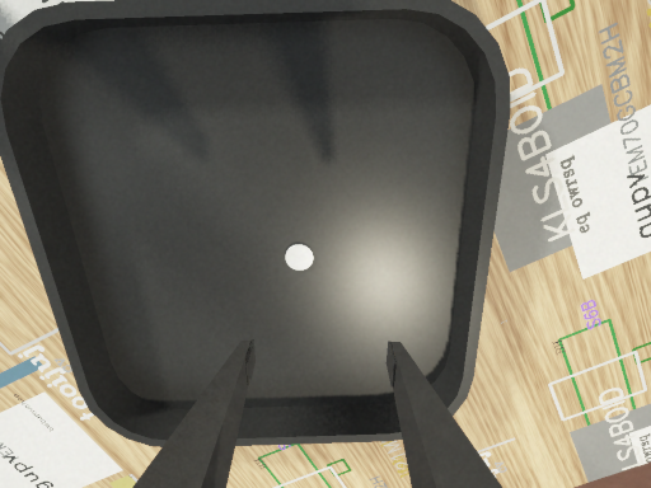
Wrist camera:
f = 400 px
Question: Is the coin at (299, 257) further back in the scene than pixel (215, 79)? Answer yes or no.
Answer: yes

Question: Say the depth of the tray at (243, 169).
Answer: about 0.263m

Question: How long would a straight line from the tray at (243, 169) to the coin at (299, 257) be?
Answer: about 0.072m

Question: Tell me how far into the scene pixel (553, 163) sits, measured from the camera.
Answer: about 0.266m

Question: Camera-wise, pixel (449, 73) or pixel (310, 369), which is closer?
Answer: pixel (449, 73)

